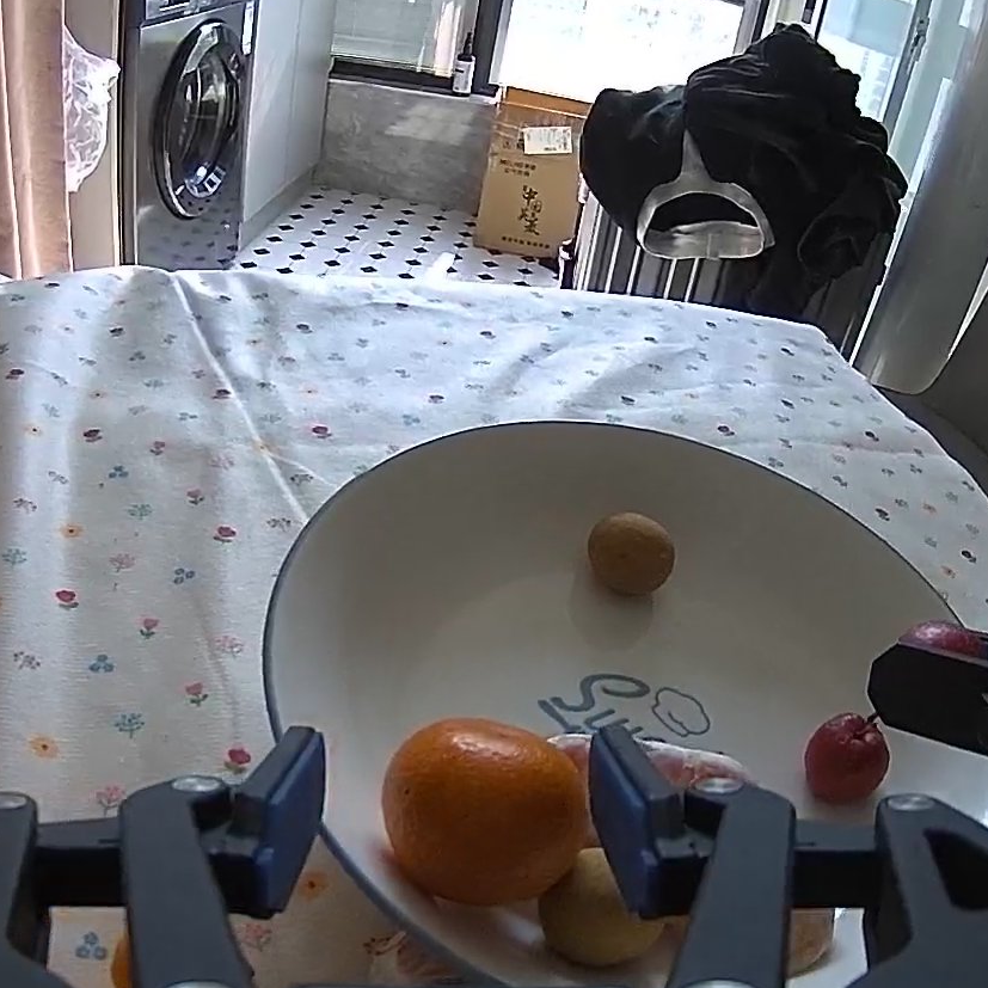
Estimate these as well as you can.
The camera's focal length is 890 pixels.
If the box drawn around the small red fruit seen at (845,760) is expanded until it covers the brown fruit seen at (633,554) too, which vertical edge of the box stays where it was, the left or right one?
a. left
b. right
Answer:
b
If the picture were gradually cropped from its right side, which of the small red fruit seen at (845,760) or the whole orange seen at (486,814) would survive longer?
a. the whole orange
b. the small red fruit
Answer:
a
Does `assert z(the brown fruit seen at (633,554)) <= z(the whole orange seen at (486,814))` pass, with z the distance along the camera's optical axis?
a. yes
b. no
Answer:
b
